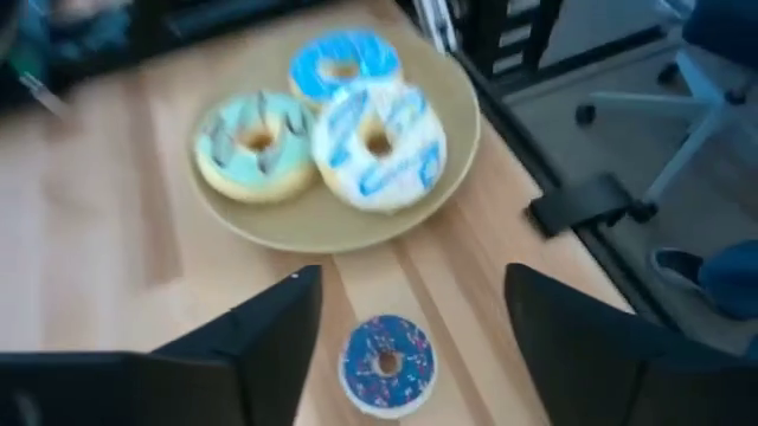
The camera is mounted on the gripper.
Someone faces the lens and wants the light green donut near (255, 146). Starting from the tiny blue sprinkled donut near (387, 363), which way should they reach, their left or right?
right

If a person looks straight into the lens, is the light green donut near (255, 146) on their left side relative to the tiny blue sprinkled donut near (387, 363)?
no

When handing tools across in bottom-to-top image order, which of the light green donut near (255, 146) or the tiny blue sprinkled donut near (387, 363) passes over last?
the light green donut

